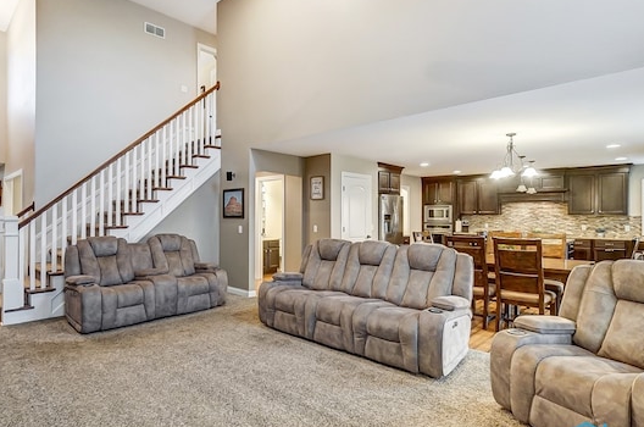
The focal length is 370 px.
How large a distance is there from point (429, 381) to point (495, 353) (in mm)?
682

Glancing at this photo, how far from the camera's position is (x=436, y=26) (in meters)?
3.89

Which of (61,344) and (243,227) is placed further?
(243,227)

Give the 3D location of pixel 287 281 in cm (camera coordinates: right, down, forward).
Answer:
(-43, 82, 445)

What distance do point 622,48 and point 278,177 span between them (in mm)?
5273

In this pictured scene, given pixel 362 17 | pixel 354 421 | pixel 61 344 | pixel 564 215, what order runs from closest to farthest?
pixel 354 421 → pixel 61 344 → pixel 362 17 → pixel 564 215

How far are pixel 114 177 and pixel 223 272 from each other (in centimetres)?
248

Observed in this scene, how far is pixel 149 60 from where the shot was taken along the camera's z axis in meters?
6.99

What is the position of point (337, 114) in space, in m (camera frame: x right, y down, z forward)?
(0.19, -1.27, 4.81)

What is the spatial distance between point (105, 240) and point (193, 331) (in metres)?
1.78

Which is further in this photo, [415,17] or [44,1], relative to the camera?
[44,1]

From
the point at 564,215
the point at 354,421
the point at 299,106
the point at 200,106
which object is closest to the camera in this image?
the point at 354,421

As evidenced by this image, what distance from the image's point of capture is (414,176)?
9.96 metres

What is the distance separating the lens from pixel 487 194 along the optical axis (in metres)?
9.04

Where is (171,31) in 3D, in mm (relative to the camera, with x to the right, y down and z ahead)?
(-3035, -3655, 7355)

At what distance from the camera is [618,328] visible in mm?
2383

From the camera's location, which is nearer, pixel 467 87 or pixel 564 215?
pixel 467 87

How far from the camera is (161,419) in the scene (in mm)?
2262

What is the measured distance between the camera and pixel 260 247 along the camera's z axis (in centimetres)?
784

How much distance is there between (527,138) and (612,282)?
129 inches

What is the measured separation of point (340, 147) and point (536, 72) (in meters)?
3.07

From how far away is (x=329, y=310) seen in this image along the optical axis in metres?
3.62

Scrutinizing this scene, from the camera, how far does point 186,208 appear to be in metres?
6.61
